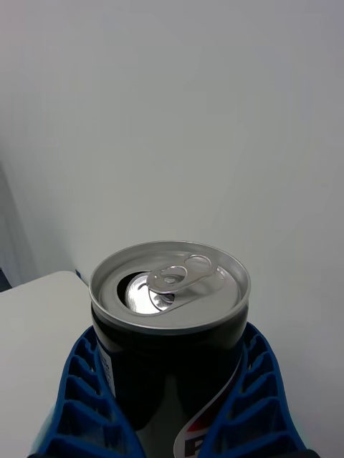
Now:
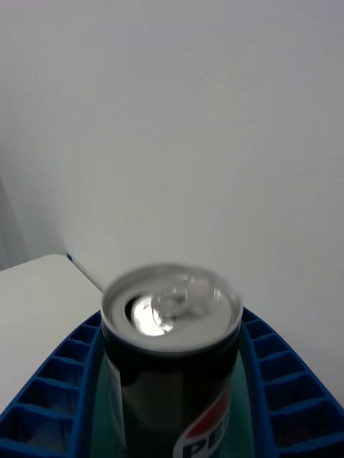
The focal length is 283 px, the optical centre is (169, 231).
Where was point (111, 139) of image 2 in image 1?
[117, 162]
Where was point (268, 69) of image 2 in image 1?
[264, 102]
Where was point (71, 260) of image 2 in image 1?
[79, 276]
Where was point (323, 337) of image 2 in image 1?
[326, 359]
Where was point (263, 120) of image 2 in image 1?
[261, 150]
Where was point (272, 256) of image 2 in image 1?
[273, 278]
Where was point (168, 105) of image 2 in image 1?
[171, 132]
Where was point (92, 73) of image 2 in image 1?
[98, 100]
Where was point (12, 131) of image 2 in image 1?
[22, 150]
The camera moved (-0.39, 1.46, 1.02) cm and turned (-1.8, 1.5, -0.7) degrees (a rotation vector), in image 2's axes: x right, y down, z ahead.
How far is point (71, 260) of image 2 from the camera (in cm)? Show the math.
Match in image 1: (79, 276)
Lens distortion: small
Without the rotation = (79, 276) rotated by (1.8, -1.5, 0.7) degrees = (71, 266)
Parallax in y = 266 - 260 = 6 px, too small to triangulate
Depth by eye ≈ 68.3 cm
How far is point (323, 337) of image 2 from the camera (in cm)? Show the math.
Match in image 1: (326, 359)
Lens distortion: small
Without the rotation = (326, 359) rotated by (1.8, -1.5, 0.7) degrees = (313, 349)
Parallax in y = 349 - 337 = 12 px
Pixels from centre = 349 - 231 = 118 px
Depth = (focal length · move down - pixels from centre · move ahead) / parallax = (283 · 1.46 - 118 · 1.02) / 12 = (413.18 - 120.36) / 12 = 292.82 / 12 = 24.4 cm
